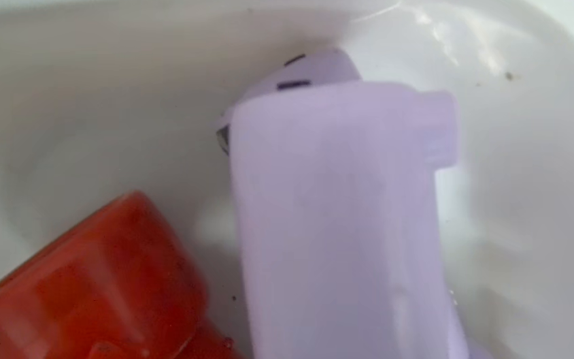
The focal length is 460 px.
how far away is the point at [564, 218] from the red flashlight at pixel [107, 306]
about 104 mm

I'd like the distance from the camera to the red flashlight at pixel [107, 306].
about 100 mm

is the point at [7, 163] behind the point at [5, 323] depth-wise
yes

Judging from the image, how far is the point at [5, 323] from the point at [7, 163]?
about 48 mm

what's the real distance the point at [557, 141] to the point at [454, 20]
about 36 mm

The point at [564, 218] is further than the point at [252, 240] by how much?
about 23 mm

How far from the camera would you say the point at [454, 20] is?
about 90 mm

